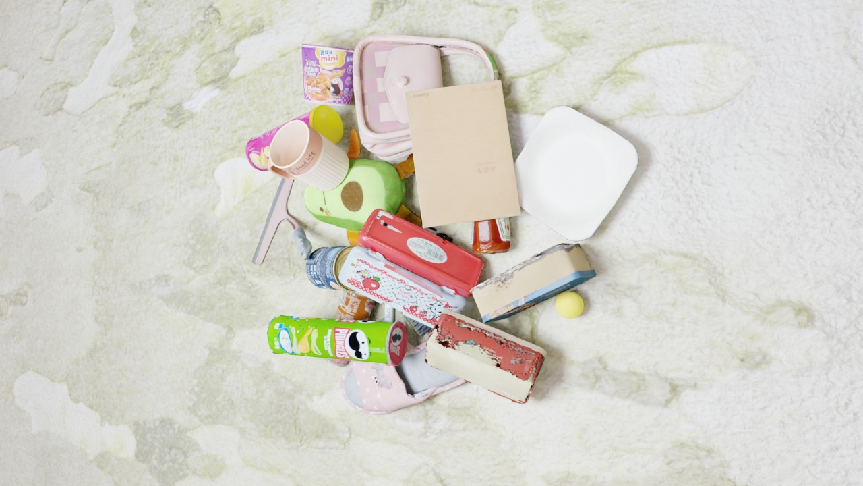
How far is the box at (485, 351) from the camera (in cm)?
91.6
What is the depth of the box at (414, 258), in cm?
97.8
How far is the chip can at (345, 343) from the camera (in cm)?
103.4
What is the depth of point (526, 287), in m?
0.876
